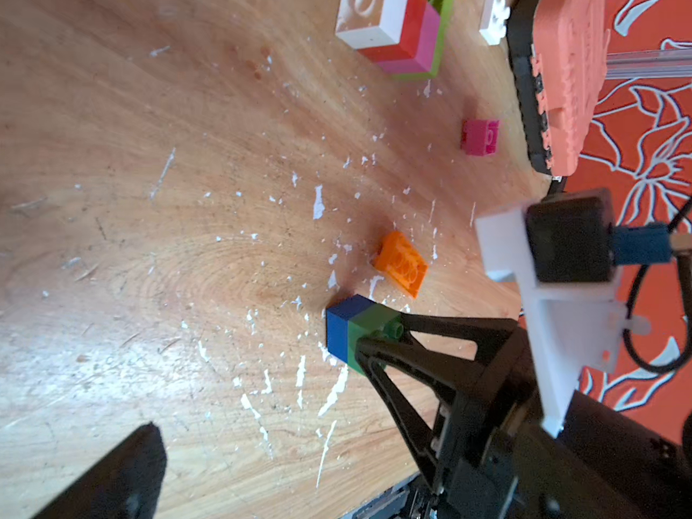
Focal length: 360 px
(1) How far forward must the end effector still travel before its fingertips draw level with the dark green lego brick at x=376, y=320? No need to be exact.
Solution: 13 cm.
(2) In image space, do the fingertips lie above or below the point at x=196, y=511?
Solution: Above.
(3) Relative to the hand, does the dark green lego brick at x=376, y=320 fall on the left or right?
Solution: Right.
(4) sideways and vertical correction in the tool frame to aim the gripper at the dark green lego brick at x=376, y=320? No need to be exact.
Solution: Right by 3 cm, down by 6 cm.
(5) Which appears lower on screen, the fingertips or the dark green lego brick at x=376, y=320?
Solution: The fingertips.
